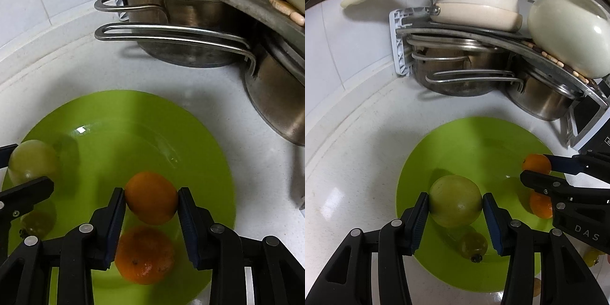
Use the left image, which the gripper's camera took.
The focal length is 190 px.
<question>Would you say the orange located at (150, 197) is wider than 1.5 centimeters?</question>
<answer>Yes.</answer>
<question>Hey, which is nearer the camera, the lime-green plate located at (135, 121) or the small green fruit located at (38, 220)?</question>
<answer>The small green fruit.</answer>
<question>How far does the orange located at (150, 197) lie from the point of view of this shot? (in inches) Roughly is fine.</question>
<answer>Approx. 4 inches.</answer>
